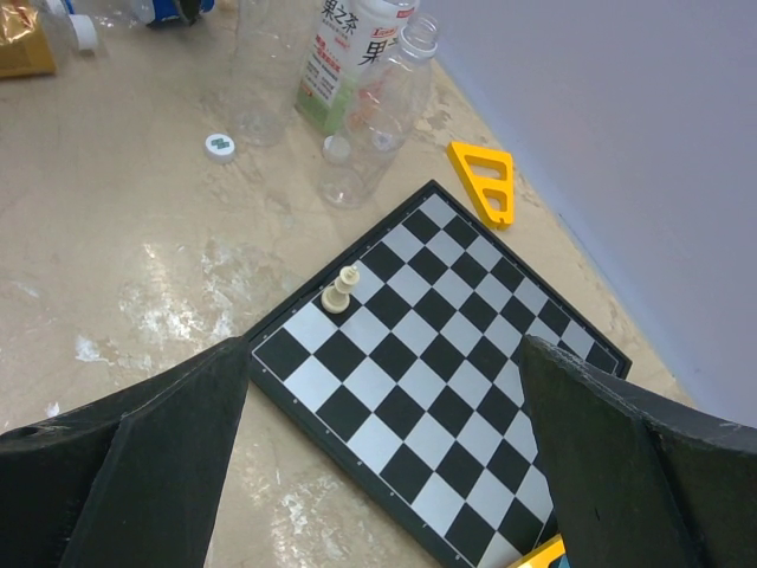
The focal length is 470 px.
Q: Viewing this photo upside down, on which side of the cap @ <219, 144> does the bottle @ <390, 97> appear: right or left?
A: left
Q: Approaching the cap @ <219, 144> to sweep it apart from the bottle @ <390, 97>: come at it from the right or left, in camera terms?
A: right
